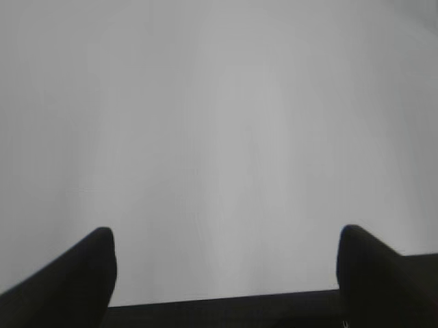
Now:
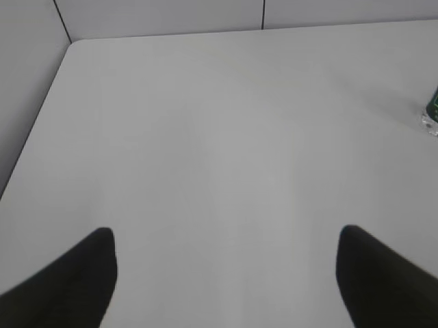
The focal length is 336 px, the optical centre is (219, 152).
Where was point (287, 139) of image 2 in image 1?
[288, 42]
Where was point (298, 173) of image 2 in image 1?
[299, 84]
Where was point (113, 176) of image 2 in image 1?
[93, 89]
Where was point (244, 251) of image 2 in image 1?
[238, 172]
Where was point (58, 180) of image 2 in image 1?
[31, 93]
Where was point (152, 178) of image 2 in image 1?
[136, 90]
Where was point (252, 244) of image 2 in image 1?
[246, 164]
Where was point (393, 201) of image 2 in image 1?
[399, 115]
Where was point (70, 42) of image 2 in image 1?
out of view
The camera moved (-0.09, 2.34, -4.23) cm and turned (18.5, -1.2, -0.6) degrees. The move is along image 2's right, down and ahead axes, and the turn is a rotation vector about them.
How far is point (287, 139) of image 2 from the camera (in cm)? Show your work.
Match in image 1: (288, 42)
Lens distortion: small
Corrected for the turn = (288, 42) rotated by (-18.5, 1.2, 0.6) degrees = (292, 155)
Parallax in y = 155 - 139 = 16 px
Pixels from centre = 155 - 152 = 3 px
Depth = (focal length * move down - pixels from centre * move ahead) / parallax = (336 * 2.34 - 3 * (-4.23)) / 16 = (786.24 - (-12.69)) / 16 = 798.93 / 16 = 49.9 cm
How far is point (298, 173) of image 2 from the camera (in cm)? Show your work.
Match in image 1: (299, 84)
Lens distortion: small
Corrected for the turn = (299, 84) rotated by (-18.5, 1.2, 0.6) degrees = (306, 194)
Parallax in y = 194 - 173 = 21 px
Pixels from centre = 194 - 152 = 42 px
Depth = (focal length * move down - pixels from centre * move ahead) / parallax = (336 * 2.34 - 42 * (-4.23)) / 21 = (786.24 - (-177.66)) / 21 = 963.9 / 21 = 45.9 cm
